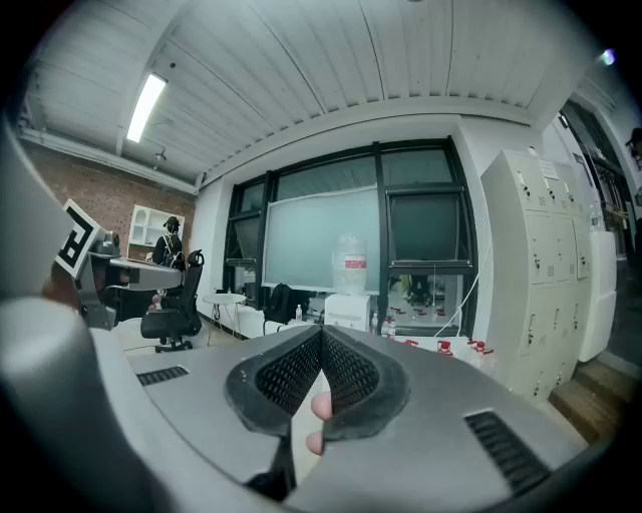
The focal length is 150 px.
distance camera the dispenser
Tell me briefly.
It's roughly 1.0 metres from the lens.

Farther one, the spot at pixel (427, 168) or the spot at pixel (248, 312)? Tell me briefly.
That's the spot at pixel (248, 312).

